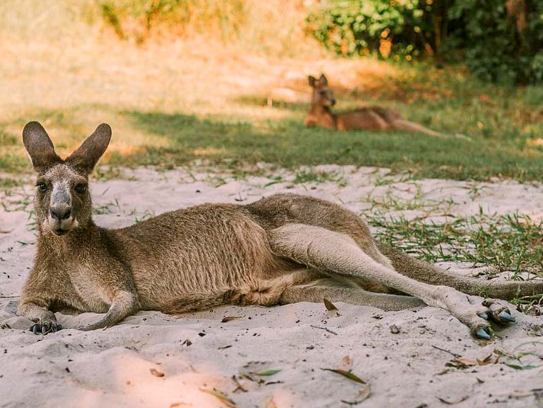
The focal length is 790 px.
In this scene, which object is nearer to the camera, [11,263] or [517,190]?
[11,263]

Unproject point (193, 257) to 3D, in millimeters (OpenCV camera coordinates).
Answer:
(-406, 281, 4146)

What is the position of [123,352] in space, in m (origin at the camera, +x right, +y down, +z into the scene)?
(-0.55, 0.55, 2.95)

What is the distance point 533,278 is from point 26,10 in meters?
14.5

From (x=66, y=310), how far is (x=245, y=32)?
519 inches

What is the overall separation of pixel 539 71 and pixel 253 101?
16.0 feet

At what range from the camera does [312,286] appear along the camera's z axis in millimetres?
4037

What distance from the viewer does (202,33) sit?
1665 cm

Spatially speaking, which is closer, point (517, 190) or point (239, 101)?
point (517, 190)

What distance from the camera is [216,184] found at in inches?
273

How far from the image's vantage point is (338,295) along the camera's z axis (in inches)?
154

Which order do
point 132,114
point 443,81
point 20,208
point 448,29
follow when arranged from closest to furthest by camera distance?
point 20,208
point 132,114
point 443,81
point 448,29

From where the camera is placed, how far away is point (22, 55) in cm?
1495

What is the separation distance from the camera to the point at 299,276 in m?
4.09

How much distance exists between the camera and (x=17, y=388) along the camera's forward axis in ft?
8.64

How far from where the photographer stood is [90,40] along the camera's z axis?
16.3 meters

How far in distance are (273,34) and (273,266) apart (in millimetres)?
13072

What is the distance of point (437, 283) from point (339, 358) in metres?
1.26

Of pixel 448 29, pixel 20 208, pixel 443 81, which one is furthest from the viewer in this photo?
pixel 448 29

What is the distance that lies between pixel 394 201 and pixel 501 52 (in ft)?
32.3

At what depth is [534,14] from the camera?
555 inches

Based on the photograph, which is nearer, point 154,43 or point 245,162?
point 245,162

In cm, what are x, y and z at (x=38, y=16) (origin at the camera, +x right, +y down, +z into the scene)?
(-483, -390, 1642)
